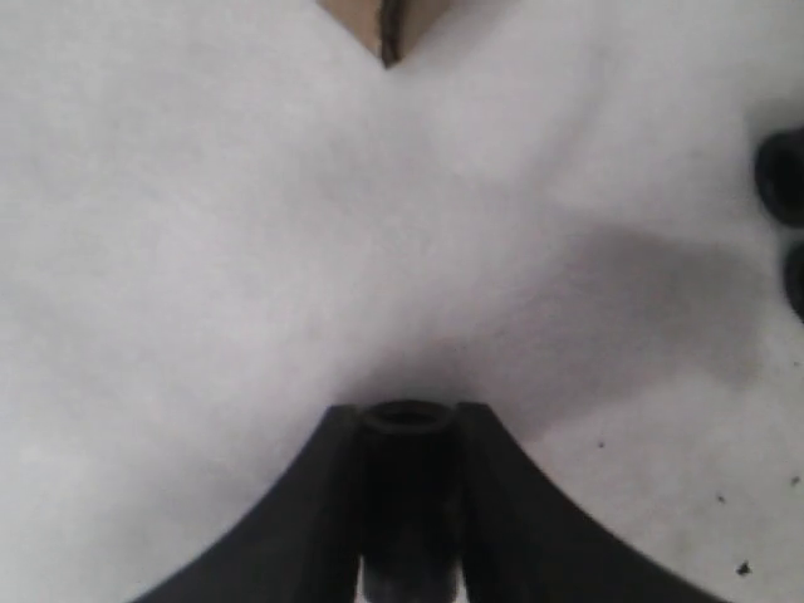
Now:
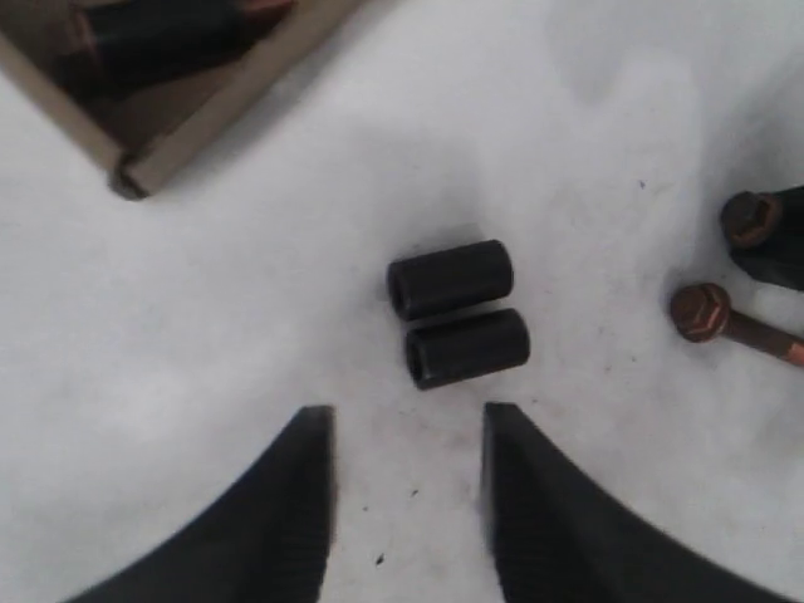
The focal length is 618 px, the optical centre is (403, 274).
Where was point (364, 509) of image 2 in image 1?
[717, 473]
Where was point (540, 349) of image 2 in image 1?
out of view
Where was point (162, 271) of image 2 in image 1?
[466, 141]
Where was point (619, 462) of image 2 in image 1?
out of view
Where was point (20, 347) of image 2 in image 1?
[300, 237]
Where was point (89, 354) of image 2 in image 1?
[378, 249]
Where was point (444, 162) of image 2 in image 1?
out of view
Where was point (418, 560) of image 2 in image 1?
[785, 546]
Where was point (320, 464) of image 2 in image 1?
on the gripper
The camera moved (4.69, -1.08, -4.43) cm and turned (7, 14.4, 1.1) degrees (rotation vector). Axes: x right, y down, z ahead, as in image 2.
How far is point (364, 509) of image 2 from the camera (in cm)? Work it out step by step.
Match in image 1: (717, 473)
Lens distortion: small
Corrected for the turn = (717, 473) rotated by (-7, -14.4, -1.1) degrees = (554, 533)
Disparity in x = 554 - 364 = 190 px
Pixels from centre = 554 - 403 = 151 px
Depth = (focal length * move right - pixels from centre * move ahead) / disparity = (618 * 4.69 - 151 * (-4.43)) / 190 = (2898.42 - (-668.93)) / 190 = 3567.35 / 190 = 18.8 cm
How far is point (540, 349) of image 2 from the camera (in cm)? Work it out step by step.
Match in image 1: out of view, so can't triangulate
Estimated depth ~ 20.8 cm
